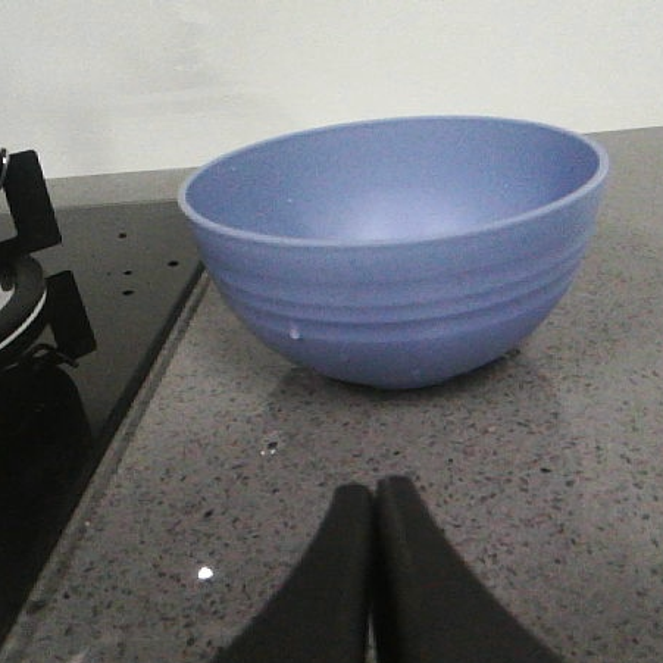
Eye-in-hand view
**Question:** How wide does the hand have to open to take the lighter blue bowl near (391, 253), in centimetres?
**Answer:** 11.9 centimetres

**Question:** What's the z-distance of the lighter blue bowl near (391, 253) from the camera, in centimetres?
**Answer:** 19.4 centimetres

